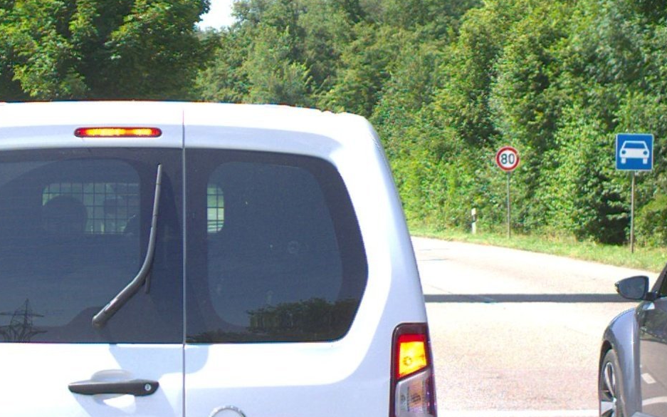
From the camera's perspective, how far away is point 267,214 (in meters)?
6.76

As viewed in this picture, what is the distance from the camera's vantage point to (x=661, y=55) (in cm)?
5970

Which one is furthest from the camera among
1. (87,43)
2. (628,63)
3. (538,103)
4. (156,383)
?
(538,103)

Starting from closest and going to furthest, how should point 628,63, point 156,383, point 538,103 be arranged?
point 156,383
point 628,63
point 538,103

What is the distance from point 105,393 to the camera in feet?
21.5

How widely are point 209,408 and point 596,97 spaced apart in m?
63.7

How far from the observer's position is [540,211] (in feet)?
252

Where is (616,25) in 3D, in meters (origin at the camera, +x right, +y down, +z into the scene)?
(6.94, -4.46, 60.31)

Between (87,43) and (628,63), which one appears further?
(628,63)

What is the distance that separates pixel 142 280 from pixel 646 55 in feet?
169

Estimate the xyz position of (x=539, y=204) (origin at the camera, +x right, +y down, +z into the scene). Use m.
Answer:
(6.46, -0.13, 76.98)

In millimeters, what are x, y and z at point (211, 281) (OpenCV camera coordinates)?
(-333, 197, 6619)

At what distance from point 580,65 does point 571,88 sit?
47.7 inches

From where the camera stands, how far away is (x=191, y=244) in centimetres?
663

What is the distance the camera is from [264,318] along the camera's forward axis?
6.69 meters

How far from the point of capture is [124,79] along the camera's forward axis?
48.6 metres

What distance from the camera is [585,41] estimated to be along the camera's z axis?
71.3 m

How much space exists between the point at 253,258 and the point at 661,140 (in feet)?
164

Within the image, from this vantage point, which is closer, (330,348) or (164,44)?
(330,348)

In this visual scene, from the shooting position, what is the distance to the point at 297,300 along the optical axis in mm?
6728

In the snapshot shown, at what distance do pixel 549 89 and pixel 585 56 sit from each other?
900 centimetres

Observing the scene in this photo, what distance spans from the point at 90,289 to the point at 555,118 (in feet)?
214
